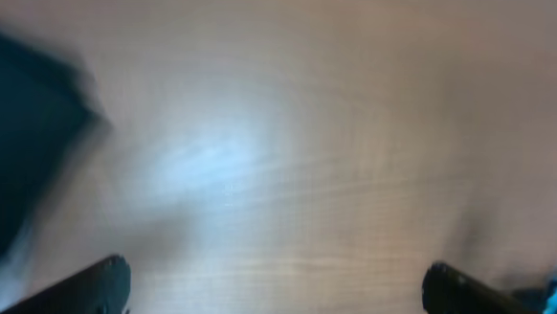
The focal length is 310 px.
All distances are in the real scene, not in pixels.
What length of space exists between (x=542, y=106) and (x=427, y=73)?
0.300m

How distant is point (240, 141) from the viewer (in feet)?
1.106

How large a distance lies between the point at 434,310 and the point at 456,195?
43.9 centimetres

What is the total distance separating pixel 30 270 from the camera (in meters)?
0.253

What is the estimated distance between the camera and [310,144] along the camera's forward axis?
1.218ft

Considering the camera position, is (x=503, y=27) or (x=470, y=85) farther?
(x=503, y=27)

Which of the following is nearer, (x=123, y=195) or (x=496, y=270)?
(x=123, y=195)

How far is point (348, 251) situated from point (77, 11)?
381mm

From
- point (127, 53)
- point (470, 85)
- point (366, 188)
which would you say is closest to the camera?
point (127, 53)

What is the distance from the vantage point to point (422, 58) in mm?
463

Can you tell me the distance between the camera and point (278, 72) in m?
0.364

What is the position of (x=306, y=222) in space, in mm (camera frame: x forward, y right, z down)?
(359, 33, 76)

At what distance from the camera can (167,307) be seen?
0.954ft

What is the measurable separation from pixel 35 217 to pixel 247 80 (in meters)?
0.235

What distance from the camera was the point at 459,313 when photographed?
7.7 cm

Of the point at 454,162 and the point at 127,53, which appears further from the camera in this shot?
the point at 454,162

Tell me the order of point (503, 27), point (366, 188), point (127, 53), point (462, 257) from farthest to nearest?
point (503, 27), point (462, 257), point (366, 188), point (127, 53)

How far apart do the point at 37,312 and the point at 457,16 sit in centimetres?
61.7

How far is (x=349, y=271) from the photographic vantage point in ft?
1.233

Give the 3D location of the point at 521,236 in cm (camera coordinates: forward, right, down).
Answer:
(51.9, 41.1, 13.6)

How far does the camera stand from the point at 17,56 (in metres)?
0.265

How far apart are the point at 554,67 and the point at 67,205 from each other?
0.836 metres

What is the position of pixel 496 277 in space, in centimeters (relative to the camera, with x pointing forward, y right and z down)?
(48.3, 34.5, 19.0)
